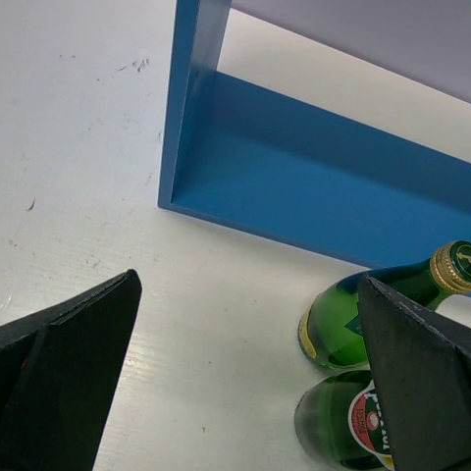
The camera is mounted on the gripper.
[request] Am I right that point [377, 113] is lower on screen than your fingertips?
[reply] No.
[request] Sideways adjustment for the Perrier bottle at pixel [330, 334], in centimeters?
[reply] Around 5.6 cm to the right.
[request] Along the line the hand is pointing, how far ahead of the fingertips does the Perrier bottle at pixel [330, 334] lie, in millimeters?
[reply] Close to 48 mm.
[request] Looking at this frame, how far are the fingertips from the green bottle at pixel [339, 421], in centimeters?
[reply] Around 15.2 cm to the green bottle at pixel [339, 421].
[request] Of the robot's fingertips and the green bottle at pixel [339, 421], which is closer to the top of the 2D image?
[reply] The robot's fingertips are closer to the top edge than the green bottle at pixel [339, 421].
